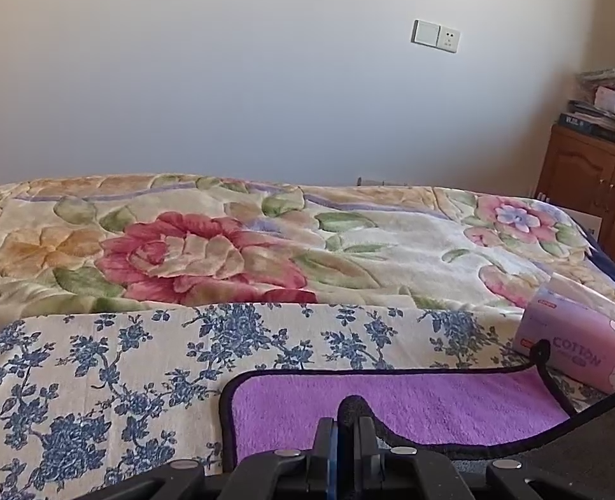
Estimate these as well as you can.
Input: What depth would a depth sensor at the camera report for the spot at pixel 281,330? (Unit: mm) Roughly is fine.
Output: 425
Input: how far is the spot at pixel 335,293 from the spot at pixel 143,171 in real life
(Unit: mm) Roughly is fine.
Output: 1176
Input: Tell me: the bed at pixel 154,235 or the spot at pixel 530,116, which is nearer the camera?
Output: bed at pixel 154,235
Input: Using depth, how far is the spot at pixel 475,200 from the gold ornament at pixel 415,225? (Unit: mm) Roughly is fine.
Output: No gold ornament visible
